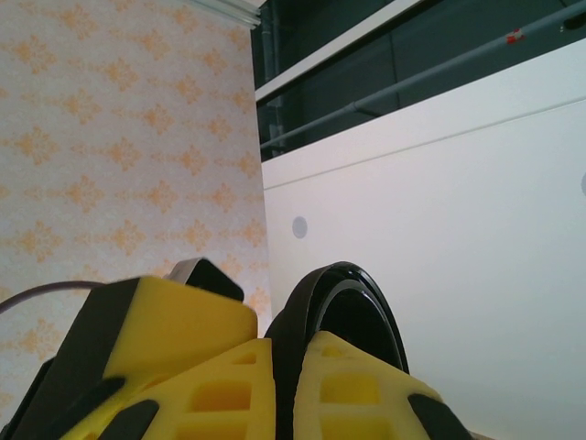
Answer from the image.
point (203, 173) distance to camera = 70.3 centimeters.
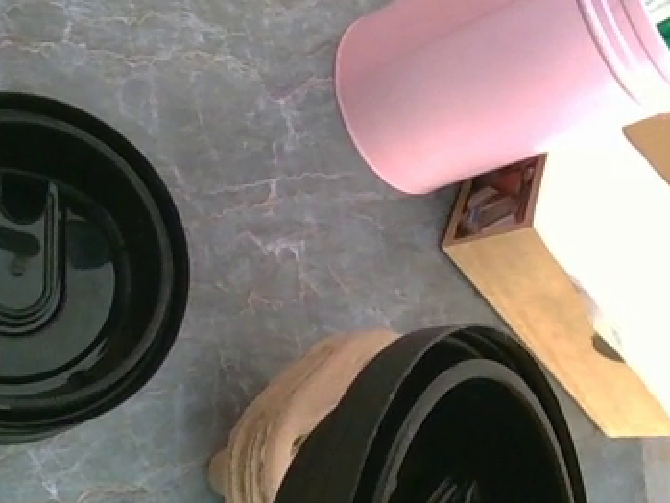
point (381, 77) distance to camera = 38.6 centimeters.
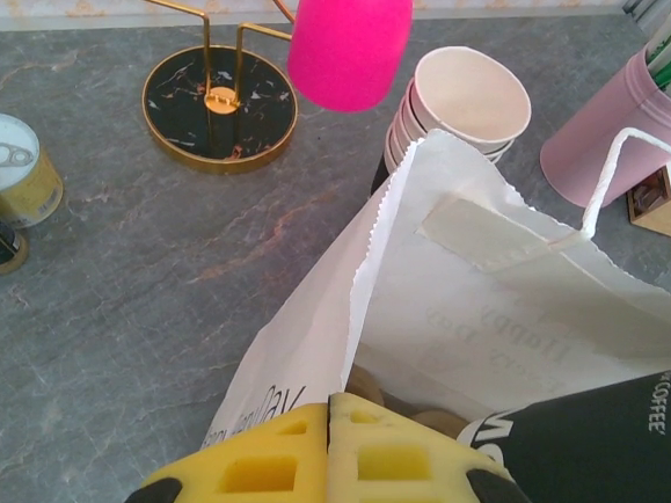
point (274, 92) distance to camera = 48.6 centimeters.
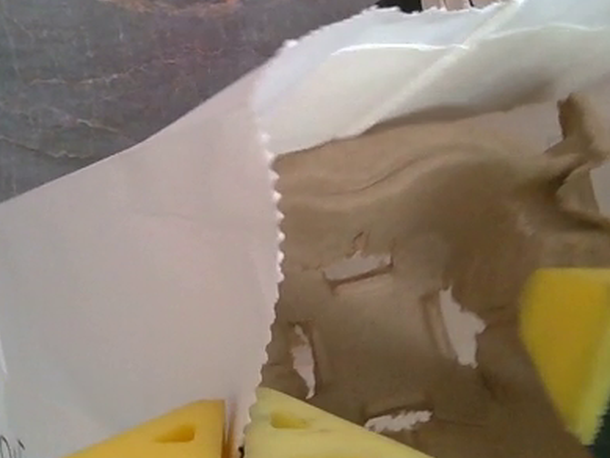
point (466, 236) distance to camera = 17.0 centimeters.
